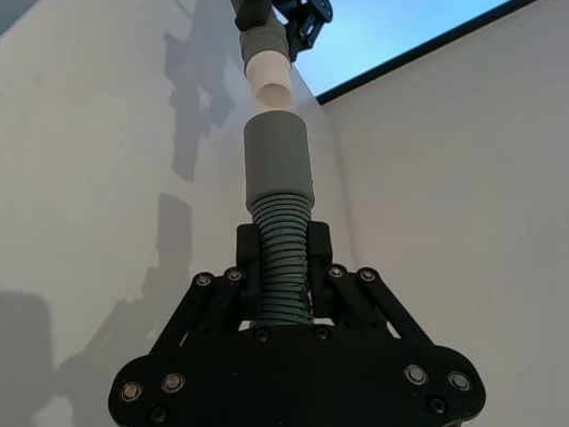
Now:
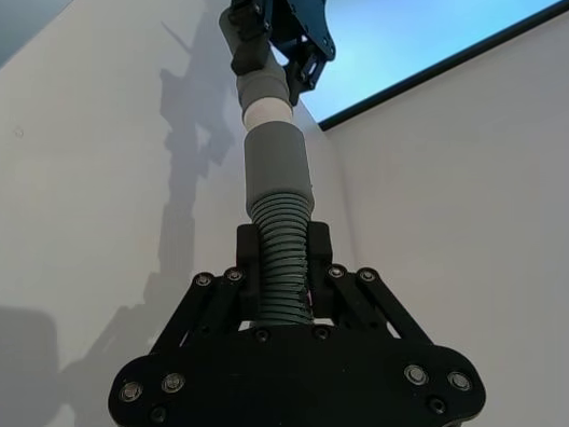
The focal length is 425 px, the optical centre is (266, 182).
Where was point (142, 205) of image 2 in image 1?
[149, 158]
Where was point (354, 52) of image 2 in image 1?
[350, 26]
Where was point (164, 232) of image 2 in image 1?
[169, 184]
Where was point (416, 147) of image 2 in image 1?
[412, 120]
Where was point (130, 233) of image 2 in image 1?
[139, 182]
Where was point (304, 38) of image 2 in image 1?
out of view
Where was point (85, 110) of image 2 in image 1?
[96, 65]
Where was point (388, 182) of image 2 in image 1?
[384, 155]
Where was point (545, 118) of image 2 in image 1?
[539, 91]
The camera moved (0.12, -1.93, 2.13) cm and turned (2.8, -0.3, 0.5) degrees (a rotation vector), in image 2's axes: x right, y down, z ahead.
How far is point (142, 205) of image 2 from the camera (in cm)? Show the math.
Same point in image 1: (149, 158)
Lens distortion: small
With the camera's turn undone = (149, 158) rotated by (-2.8, 0.3, -0.5) degrees = (151, 180)
Parallax in y = 180 - 205 = -25 px
Pixels from centre = 180 - 182 = -2 px
Depth = (focal length * move down - pixels from centre * move ahead) / parallax = (425 * (-1.93) - (-2) * 2.13) / (-25) = (-820.25 - (-4.26)) / (-25) = -815.99 / (-25) = 32.6 cm
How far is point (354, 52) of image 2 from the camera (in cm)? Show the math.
Same point in image 1: (350, 26)
Lens distortion: small
With the camera's turn undone = (350, 26) rotated by (-2.8, 0.3, -0.5) degrees = (350, 48)
Parallax in x = 350 - 354 = -4 px, too small to triangulate
Estimated depth ~ 114.0 cm
